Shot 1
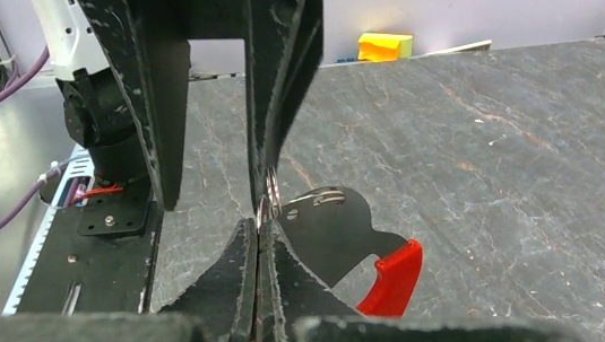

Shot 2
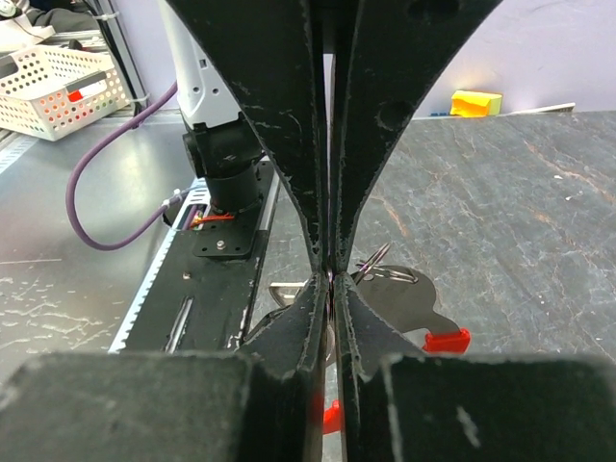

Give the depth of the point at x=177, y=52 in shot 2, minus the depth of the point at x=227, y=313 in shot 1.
0.310 m
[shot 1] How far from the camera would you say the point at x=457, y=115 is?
0.634 m
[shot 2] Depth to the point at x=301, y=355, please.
0.078 m
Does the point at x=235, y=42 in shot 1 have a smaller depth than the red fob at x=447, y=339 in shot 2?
Nope
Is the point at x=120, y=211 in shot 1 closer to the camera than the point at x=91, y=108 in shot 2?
Yep
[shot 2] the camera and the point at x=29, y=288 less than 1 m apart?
Yep
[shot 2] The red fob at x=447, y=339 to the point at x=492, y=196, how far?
0.404 m
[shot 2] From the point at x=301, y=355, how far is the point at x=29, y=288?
0.522 m
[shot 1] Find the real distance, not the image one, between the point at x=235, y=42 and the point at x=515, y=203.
0.499 m
